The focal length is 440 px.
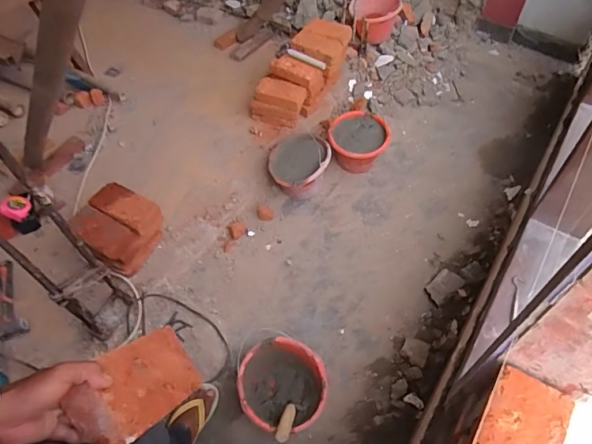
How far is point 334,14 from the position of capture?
7.667 ft

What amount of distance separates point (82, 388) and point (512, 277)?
3.045 ft

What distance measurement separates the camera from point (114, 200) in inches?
57.07

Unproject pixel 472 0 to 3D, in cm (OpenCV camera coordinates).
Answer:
(97.9, -122.2, 237.0)

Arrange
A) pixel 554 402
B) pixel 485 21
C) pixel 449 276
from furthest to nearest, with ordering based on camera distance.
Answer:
pixel 485 21
pixel 449 276
pixel 554 402

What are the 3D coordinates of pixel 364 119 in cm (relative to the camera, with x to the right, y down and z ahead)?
(29.8, -44.5, 187.8)

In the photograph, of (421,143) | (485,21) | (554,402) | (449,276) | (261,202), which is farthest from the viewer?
(485,21)

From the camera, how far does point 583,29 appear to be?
2.17 metres

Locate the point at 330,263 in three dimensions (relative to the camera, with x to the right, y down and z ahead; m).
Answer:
(0.129, 0.154, 1.633)

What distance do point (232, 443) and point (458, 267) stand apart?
96.3 cm

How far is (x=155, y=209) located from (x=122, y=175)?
476 mm

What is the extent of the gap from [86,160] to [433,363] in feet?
5.41

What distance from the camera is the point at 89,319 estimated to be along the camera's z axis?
4.415 feet

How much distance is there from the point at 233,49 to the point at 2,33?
3.828ft

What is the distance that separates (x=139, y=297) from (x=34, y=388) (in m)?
1.09

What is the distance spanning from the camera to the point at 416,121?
2.06m

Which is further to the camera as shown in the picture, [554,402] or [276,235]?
[276,235]

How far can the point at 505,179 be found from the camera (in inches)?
73.06

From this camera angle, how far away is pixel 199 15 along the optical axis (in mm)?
2591

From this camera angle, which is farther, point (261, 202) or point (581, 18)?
point (581, 18)

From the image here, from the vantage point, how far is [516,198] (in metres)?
1.75

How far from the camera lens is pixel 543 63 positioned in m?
2.33
